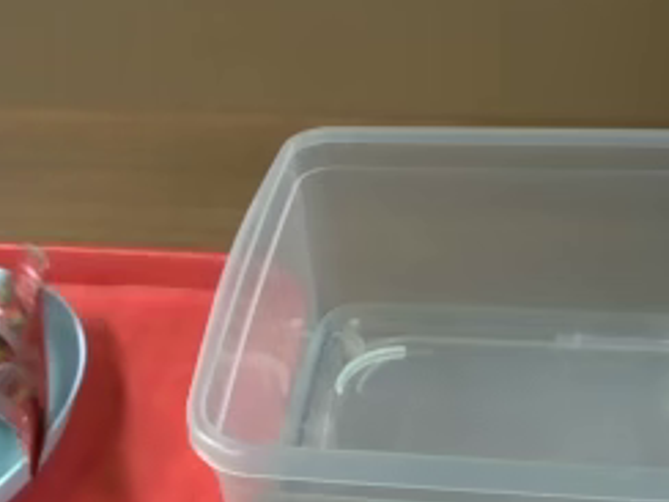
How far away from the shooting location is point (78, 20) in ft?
1.978

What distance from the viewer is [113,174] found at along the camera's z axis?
0.546 m

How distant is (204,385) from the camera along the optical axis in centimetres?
23.3

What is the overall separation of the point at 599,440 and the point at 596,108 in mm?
306

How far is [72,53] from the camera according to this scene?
2.023 ft

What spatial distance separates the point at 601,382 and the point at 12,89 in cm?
46.6

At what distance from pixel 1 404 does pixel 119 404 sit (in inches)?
2.41

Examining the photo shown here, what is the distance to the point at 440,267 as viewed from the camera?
1.268 ft

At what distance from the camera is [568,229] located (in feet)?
1.205

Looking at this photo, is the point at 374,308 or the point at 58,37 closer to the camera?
the point at 374,308

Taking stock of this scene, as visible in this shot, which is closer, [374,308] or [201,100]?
[374,308]

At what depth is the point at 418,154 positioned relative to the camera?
35.4 cm

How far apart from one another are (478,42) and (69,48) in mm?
283

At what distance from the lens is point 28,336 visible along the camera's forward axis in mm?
330

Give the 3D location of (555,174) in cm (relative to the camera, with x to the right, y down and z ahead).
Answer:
(8.9, -3.1, 35.3)

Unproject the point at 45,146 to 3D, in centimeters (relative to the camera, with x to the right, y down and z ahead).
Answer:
(-18.9, -6.9, 58.2)

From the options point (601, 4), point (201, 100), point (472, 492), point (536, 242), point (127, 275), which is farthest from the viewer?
point (201, 100)

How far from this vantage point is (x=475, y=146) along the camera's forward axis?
0.350 meters

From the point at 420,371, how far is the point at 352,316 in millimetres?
40

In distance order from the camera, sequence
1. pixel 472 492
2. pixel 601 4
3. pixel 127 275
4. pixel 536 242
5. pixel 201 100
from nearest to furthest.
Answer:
pixel 472 492 → pixel 536 242 → pixel 127 275 → pixel 601 4 → pixel 201 100

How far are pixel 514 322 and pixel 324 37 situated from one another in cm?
27.2

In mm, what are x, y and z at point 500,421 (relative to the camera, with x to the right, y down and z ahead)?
(65, 66, 356)
